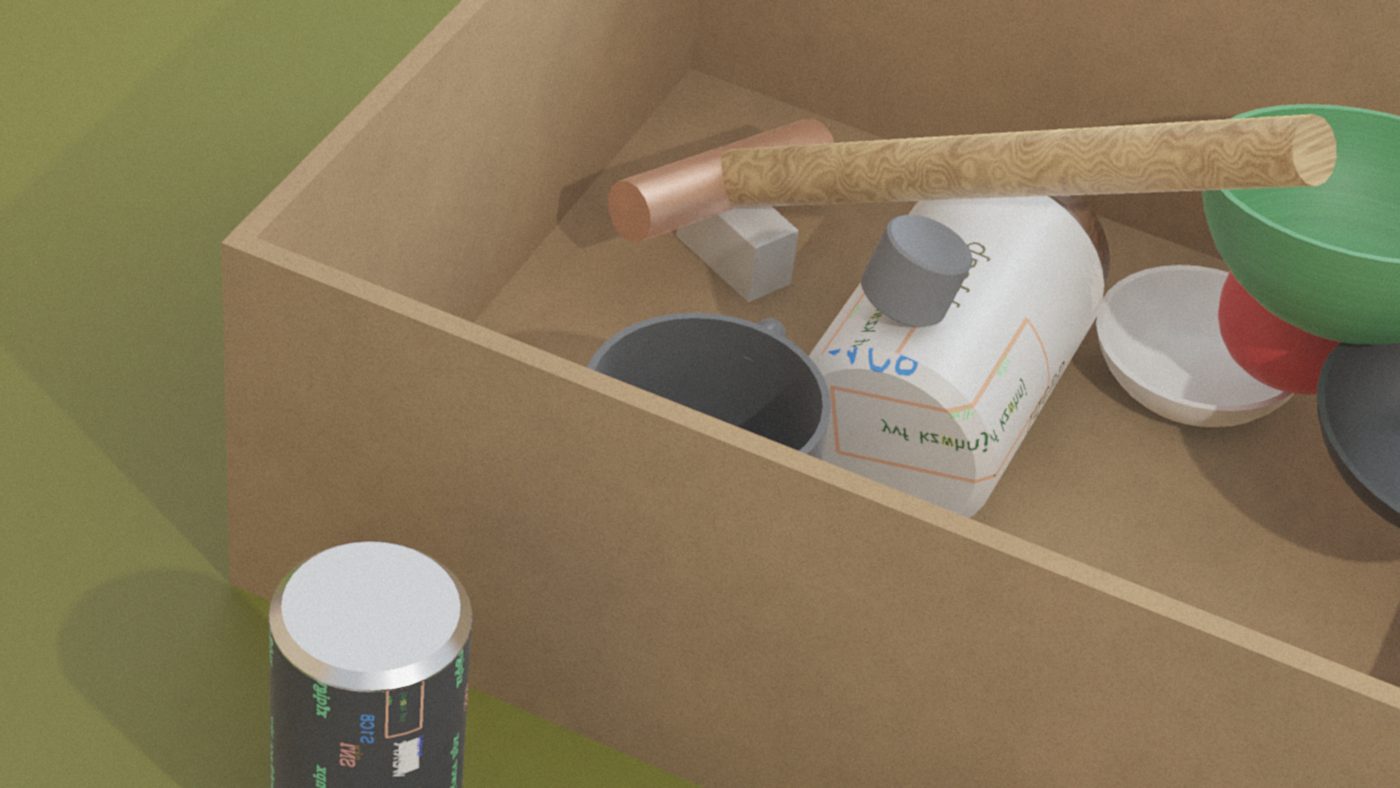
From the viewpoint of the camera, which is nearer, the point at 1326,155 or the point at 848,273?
the point at 1326,155

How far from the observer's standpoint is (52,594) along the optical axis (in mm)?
1118

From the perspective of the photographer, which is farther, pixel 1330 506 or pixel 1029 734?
pixel 1330 506

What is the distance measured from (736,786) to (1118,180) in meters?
0.26

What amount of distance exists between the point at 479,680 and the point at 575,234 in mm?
269

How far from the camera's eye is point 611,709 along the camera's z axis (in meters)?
1.07

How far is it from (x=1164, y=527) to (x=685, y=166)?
0.822 feet

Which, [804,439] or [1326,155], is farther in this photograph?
[804,439]

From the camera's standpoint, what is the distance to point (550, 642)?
106.6 cm

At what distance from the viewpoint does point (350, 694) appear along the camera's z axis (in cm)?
94.3

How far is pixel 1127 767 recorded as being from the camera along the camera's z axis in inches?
38.32

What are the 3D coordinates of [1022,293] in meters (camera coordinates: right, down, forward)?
(0.128, -0.040, 1.168)

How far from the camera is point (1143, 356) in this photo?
1267 mm

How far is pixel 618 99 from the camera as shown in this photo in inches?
51.86

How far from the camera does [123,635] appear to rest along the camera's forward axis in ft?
3.63

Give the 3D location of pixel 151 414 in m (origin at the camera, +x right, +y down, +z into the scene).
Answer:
(-0.222, 0.008, 1.195)

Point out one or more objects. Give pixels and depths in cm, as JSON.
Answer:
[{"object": "bowl", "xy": [1178, 348], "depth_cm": 127.3}, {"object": "block", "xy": [746, 248], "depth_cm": 125.9}]

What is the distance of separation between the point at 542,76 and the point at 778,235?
0.12 metres
